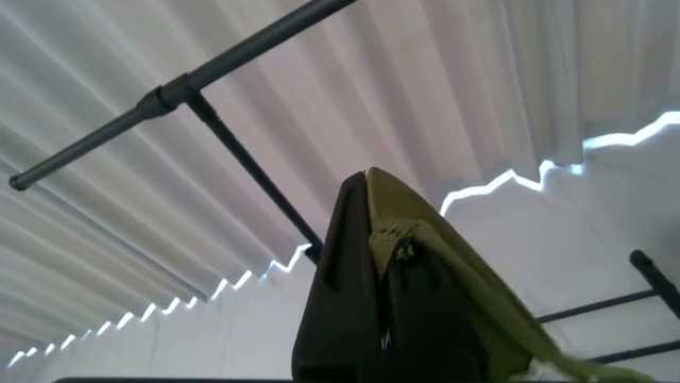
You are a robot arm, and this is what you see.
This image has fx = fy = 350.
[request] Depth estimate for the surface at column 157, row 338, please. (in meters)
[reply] 1.904m
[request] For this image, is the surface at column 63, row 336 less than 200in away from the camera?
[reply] yes
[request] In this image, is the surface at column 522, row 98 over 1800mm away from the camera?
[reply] no
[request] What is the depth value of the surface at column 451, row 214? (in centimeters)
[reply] 152.0cm
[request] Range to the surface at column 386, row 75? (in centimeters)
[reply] 117.2cm
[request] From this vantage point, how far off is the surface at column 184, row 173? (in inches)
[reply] 54.6in
